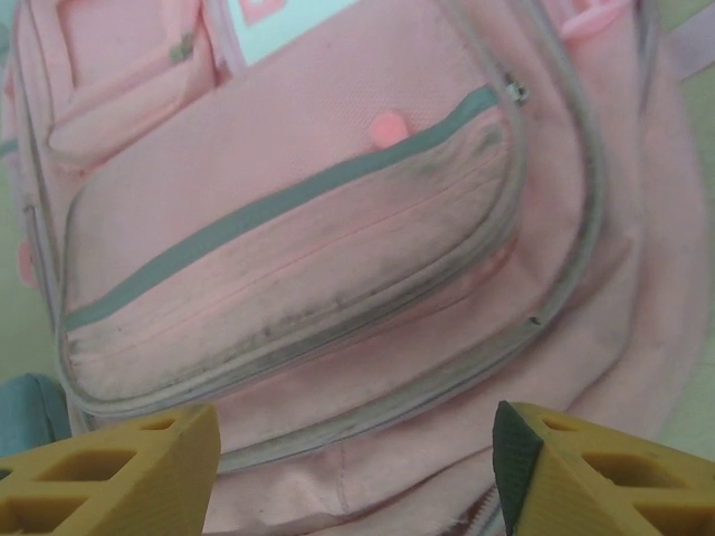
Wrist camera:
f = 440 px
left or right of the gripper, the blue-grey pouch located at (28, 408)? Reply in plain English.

The blue-grey pouch located at (28, 408)? left.

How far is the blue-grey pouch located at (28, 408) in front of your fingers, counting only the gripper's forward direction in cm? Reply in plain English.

Estimated 13.5 cm.

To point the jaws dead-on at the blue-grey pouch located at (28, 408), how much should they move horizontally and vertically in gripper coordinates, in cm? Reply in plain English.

Go 20.9 cm to the left and 13.3 cm down.

